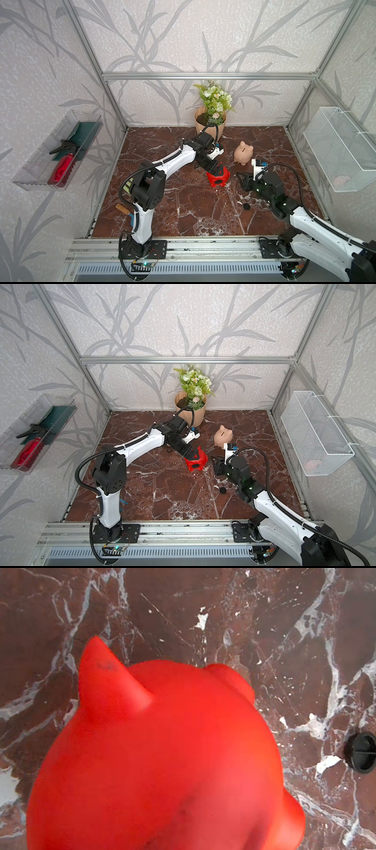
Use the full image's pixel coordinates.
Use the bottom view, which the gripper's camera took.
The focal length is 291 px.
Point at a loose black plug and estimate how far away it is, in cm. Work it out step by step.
Position in the image: (362, 751)
Edges: (360, 773), (361, 731)
Apparent span = √((361 - 360)² + (773 - 731)²) = 42 px
Actual span ≈ 3.5 cm
Distance from the camera = focal length · actual span / apparent span = 291 · 3.5 / 42 = 24.2 cm
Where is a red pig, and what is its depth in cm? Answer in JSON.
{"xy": [161, 786], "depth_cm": 9.5}
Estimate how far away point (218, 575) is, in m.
0.207
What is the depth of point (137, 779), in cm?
9.6
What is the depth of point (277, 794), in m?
0.109
